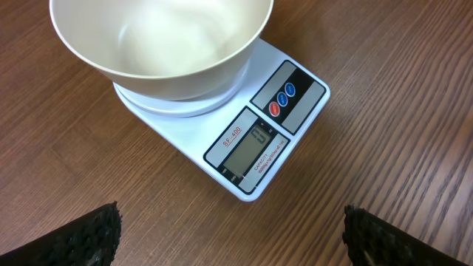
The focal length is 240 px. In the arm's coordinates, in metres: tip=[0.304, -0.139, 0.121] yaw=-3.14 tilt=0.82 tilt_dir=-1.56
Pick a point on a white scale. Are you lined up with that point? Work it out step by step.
White scale: pixel (237, 128)
Going straight down, the gripper lands at: (236, 222)
Offset right in the picture ≈ 0.000 m
Offset up in the picture ≈ 0.085 m
Picture right, in the arm's axes = (cos(yaw), sin(yaw)) = (cos(-3.14), sin(-3.14)) = (-1.000, -0.002)
Picture up, in the arm's axes = (-sin(yaw), cos(yaw)) = (0.002, -1.000)
Move = offset right · picture right + offset up · picture up = 0.000 · (-1.000, -0.002) + 0.085 · (0.002, -1.000) = (0.000, -0.085) m
Goal = tip + move = (0.304, -0.139) + (0.000, -0.085) = (0.304, -0.224) m
Length of the move = √(0.000² + (-0.085)²) = 0.085 m
Lined up (within 0.02 m)? 0.085 ≥ 0.02, so no
